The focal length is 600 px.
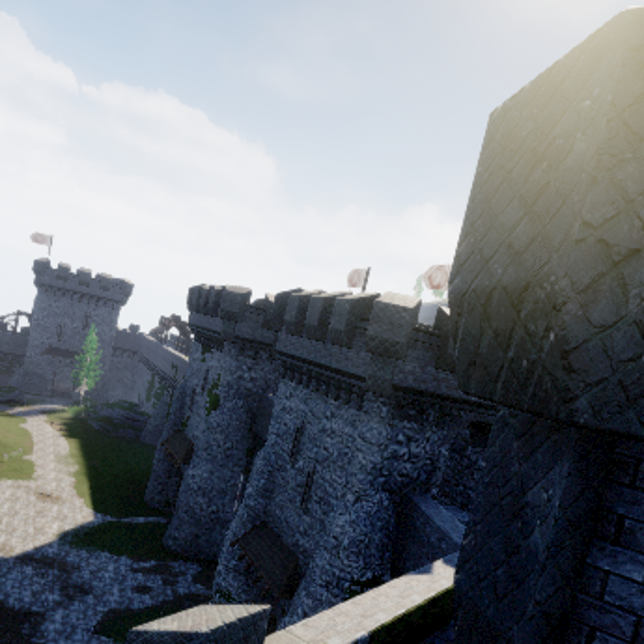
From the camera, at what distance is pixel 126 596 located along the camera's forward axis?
3052 centimetres

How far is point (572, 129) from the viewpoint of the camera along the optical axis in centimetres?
278

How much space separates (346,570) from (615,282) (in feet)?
65.0

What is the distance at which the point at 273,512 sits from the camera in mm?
26936

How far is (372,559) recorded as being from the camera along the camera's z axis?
20464mm

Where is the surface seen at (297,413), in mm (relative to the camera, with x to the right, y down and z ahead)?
(-1038, 4296, 26936)

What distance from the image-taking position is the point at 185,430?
146ft

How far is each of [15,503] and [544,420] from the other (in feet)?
144

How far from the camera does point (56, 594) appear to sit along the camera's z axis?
29.3 metres

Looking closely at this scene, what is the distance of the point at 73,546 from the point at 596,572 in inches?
1503

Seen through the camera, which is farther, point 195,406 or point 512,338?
point 195,406

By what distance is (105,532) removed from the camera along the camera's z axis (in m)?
38.3

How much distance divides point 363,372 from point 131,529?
26535 mm

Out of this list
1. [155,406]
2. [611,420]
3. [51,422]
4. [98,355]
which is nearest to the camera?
[611,420]

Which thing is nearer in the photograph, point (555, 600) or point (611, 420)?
point (611, 420)

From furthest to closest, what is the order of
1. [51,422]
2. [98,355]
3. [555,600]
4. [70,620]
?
[98,355] > [51,422] > [70,620] > [555,600]

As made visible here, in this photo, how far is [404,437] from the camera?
21.6m

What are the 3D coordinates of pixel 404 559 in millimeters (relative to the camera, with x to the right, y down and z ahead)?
(2924, 8488, 20124)

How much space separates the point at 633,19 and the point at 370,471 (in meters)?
19.7

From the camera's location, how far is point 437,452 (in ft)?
72.9

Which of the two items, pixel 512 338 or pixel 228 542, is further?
pixel 228 542

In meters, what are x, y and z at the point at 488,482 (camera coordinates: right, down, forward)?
(1.04, 1.01, 3.54)

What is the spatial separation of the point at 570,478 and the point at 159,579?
35.1 metres
